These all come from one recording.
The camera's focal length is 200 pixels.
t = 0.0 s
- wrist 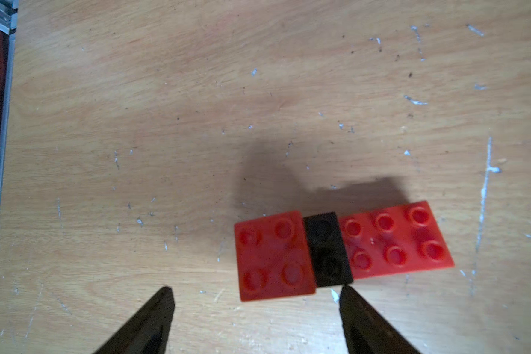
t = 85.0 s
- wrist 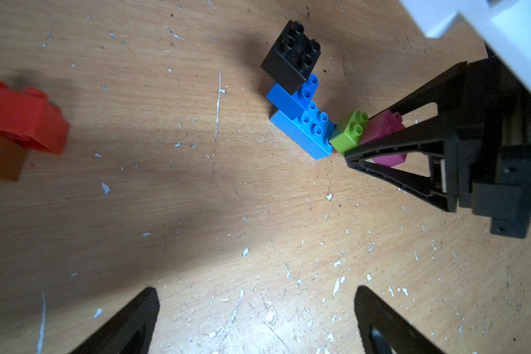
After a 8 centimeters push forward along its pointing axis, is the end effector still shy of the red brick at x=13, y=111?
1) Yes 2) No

2)

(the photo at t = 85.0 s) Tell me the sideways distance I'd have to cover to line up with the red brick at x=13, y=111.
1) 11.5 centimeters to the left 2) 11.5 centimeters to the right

1)

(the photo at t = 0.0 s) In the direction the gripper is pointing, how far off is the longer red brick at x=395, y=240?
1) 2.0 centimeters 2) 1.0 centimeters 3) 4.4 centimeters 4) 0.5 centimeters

1)

